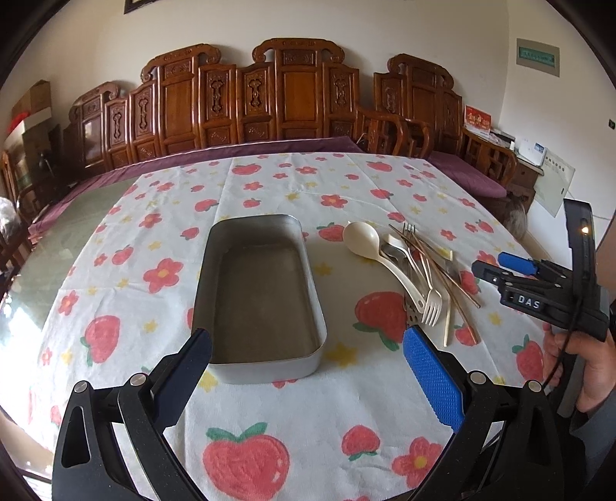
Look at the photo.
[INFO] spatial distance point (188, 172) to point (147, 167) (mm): 686
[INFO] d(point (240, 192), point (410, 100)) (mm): 1336
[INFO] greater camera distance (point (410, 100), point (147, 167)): point (410, 100)
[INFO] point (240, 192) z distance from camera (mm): 486
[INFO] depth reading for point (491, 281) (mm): 184
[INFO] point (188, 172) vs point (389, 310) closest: point (389, 310)
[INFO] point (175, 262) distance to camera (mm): 325
